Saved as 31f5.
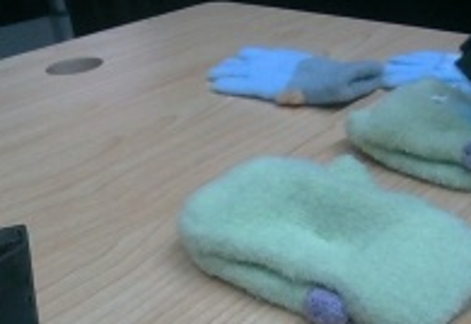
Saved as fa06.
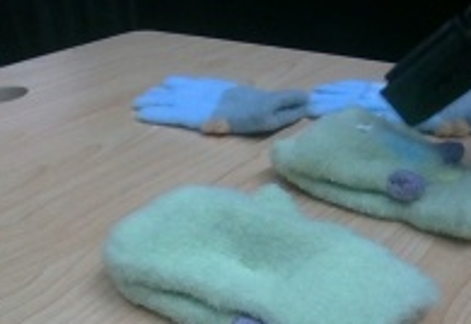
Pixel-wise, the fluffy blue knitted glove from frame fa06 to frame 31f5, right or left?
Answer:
right
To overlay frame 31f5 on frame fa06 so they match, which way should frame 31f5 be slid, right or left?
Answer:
left
